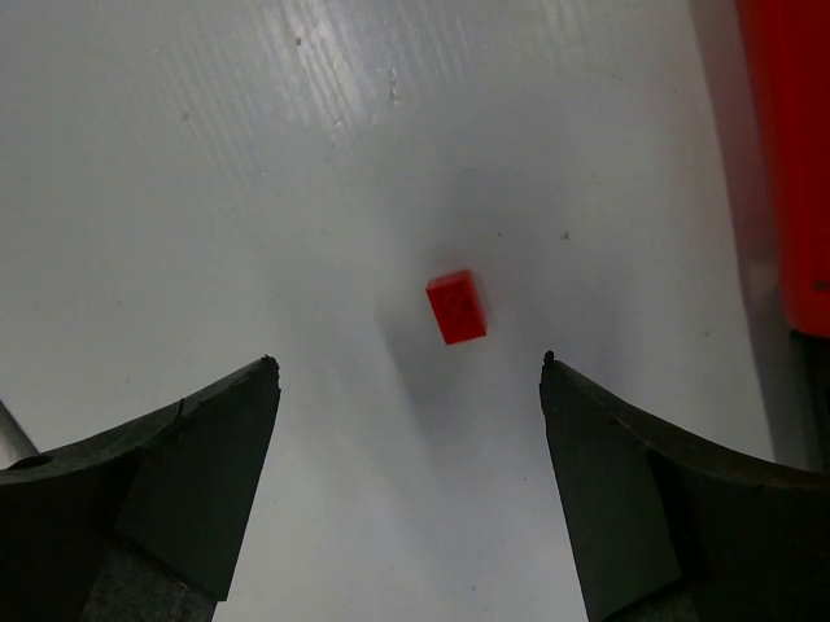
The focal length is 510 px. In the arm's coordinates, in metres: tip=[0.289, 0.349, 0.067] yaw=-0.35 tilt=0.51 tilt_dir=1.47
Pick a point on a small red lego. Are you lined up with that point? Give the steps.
Small red lego: at (454, 298)
Spot straight below the gripper: (428, 314)
Error right in the picture ≈ 0.009 m
Error up in the picture ≈ 0.007 m
Picture right, in the arm's axes = (cos(yaw), sin(yaw)) = (cos(-0.35), sin(-0.35)) = (0.939, -0.343)
Picture up, in the arm's axes = (-sin(yaw), cos(yaw)) = (0.343, 0.939)
Move = error right × picture right + error up × picture up = 0.009 × (0.939, -0.343) + 0.007 × (0.343, 0.939) = (0.011, 0.003) m
Target = tip + move = (0.289, 0.349) + (0.011, 0.003) = (0.300, 0.352) m
Length of the move = √(0.011² + 0.003²) = 0.011 m
Lined up (within 0.02 m)? 0.011 < 0.02, so yes
